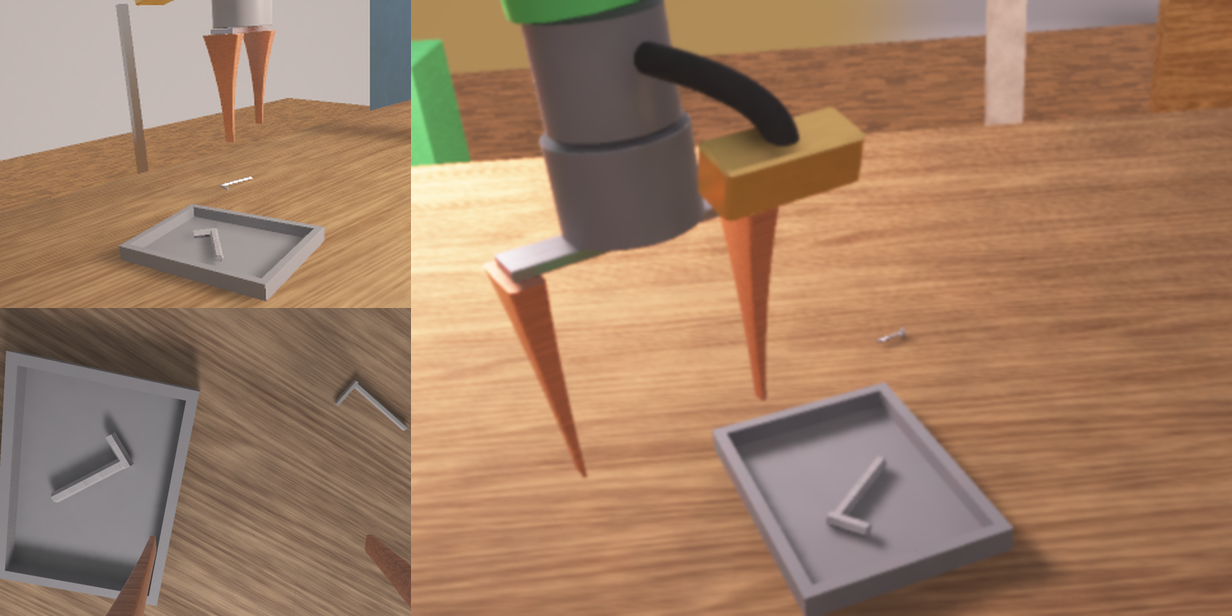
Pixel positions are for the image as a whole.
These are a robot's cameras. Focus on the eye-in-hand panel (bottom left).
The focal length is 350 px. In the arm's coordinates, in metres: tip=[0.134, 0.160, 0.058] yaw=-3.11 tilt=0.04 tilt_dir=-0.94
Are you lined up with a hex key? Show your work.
Hex key: at (98, 472)
Going straight down, the gripper lands at: (241, 477)
Error right in the picture ≈ -0.104 m
Error up in the picture ≈ 0.006 m
Picture right, in the arm's axes = (cos(yaw), sin(yaw)) = (cos(-3.11), sin(-3.11)) = (-1.000, -0.032)
Picture up, in the arm's axes = (-sin(yaw), cos(yaw)) = (0.032, -1.000)
Move = error right × picture right + error up × picture up = -0.104 × (-1.000, -0.032) + 0.006 × (0.032, -1.000) = (0.104, -0.003) m
New position = tip + move = (0.134, 0.160) + (0.104, -0.003) = (0.238, 0.157) m
Distance to move = √(0.104² + (-0.003)²) = 0.104 m
Lined up (within 0.02 m)? 0.104 ≥ 0.02, so no
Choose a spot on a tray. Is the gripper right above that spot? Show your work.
Tray: at (75, 446)
Going straight down, the gripper lands at: (241, 477)
Error right in the picture ≈ -0.122 m
Error up in the picture ≈ 0.024 m
Picture right, in the arm's axes = (cos(yaw), sin(yaw)) = (cos(-3.11), sin(-3.11)) = (-1.000, -0.032)
Picture up, in the arm's axes = (-sin(yaw), cos(yaw)) = (0.032, -1.000)
Move = error right × picture right + error up × picture up = -0.122 × (-1.000, -0.032) + 0.024 × (0.032, -1.000) = (0.123, -0.020) m
New position = tip + move = (0.134, 0.160) + (0.123, -0.020) = (0.257, 0.140) m
Distance to move = √(0.123² + (-0.020)²) = 0.125 m
Lined up (within 0.02 m)? 0.125 ≥ 0.02, so no
